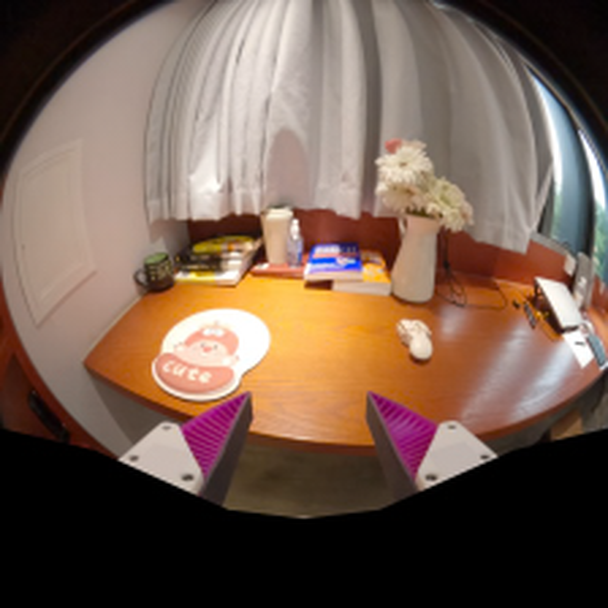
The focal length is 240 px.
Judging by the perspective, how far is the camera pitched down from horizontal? Around 34°
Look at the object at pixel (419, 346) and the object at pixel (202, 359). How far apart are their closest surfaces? Around 10.2 inches
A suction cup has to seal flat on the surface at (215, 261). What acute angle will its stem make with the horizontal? Around 35°
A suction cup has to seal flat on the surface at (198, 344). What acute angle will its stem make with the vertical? Around 2°
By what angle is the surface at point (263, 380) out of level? Around 0°
